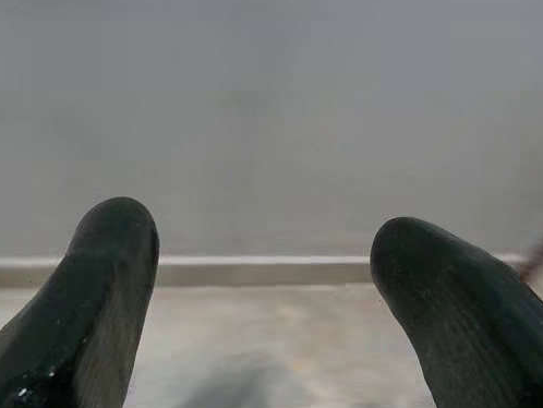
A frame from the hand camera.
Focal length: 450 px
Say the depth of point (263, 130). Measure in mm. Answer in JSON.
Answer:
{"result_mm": 774}
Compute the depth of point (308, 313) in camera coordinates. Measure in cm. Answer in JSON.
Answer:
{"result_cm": 98.8}
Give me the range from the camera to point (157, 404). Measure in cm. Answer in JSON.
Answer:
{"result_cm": 78.9}
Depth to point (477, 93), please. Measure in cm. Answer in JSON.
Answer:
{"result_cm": 80.2}
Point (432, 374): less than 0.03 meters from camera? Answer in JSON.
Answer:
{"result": false}
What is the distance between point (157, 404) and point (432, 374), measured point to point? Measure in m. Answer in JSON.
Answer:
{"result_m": 0.814}
